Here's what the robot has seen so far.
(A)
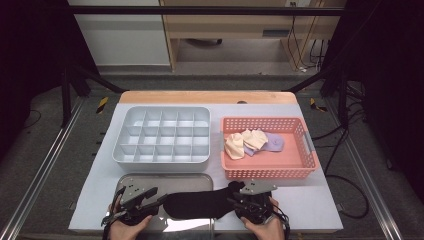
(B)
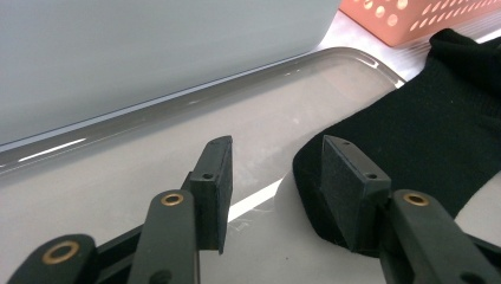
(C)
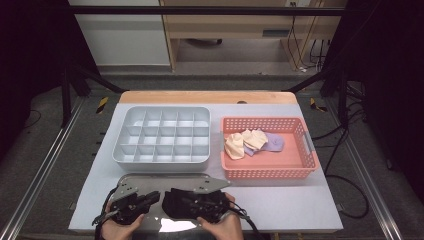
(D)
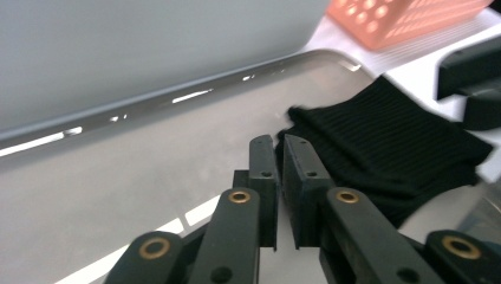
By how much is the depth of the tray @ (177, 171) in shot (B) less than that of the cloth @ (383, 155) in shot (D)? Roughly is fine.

4cm

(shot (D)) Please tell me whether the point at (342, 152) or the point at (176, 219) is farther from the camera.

The point at (342, 152)

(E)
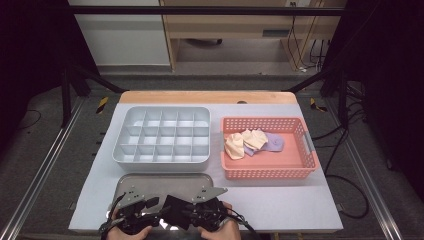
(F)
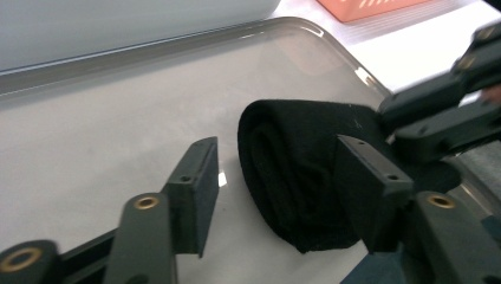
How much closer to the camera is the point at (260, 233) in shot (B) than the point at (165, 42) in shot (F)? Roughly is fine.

5cm

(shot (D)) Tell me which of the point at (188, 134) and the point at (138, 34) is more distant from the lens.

The point at (188, 134)

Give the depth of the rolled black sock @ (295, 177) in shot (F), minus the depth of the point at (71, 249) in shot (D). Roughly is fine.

-2cm

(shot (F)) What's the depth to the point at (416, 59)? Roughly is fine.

About 26cm

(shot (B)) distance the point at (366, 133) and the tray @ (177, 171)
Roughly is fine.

About 12cm

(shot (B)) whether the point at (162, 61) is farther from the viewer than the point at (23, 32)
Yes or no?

Yes

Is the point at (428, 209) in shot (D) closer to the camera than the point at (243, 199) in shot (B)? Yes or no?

No

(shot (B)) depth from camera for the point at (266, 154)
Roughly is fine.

About 15cm

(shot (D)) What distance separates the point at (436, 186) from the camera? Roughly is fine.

About 18cm

